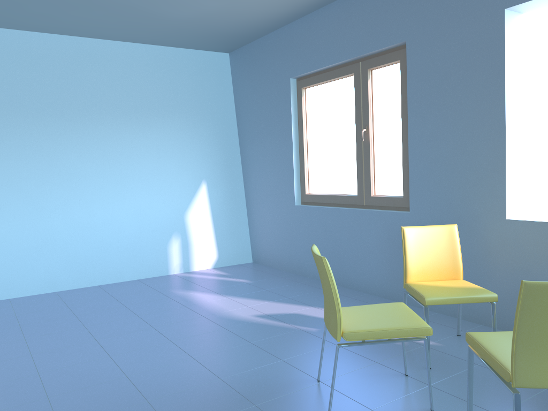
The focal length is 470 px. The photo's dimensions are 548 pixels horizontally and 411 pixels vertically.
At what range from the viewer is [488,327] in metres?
3.07

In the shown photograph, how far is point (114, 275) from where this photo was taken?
483 centimetres

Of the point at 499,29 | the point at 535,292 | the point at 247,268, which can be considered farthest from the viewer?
the point at 247,268

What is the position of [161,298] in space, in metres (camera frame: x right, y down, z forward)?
(-0.98, 0.81, 4.14)

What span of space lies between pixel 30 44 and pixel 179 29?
55.5 inches

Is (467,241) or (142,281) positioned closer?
(467,241)

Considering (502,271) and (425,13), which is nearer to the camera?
(502,271)

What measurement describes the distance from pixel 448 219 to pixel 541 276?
2.29 feet

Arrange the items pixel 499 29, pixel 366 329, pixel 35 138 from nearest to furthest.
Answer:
pixel 366 329
pixel 499 29
pixel 35 138

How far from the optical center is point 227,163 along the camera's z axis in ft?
18.2

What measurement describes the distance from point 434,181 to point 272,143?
83.2 inches

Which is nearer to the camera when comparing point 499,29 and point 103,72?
point 499,29

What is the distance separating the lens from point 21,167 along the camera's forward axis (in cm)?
439

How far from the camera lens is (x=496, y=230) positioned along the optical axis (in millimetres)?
2988

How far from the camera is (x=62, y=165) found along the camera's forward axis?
15.1 feet

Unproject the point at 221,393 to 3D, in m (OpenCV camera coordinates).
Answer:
(-0.25, 0.92, 2.31)

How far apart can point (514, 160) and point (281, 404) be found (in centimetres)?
204

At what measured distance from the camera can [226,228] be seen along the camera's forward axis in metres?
5.47

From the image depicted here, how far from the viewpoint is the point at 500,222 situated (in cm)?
296

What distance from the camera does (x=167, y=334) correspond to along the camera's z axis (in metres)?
3.21

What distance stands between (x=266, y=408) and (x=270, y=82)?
3.61 metres

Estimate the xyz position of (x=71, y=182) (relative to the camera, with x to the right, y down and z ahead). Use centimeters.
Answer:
(-197, -23, 462)

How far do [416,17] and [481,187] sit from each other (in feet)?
4.29
